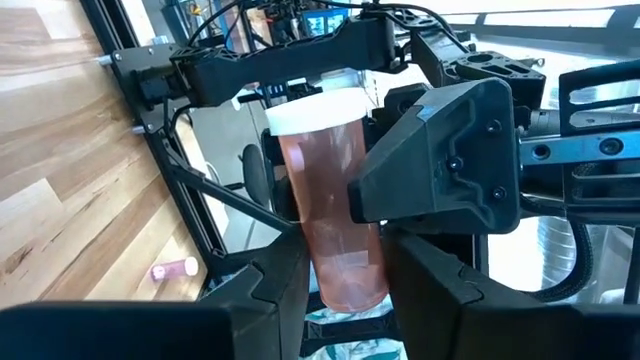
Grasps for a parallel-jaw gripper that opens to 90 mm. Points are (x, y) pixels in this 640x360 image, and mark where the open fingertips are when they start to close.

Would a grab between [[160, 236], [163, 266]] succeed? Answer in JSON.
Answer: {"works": false, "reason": "slips"}

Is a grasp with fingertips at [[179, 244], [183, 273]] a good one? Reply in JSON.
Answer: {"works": false, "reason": "slips"}

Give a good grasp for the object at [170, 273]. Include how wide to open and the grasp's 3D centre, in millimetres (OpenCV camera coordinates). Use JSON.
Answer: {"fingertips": [[172, 254], [176, 284]], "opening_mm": 46, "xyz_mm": [-224, 131, 488]}

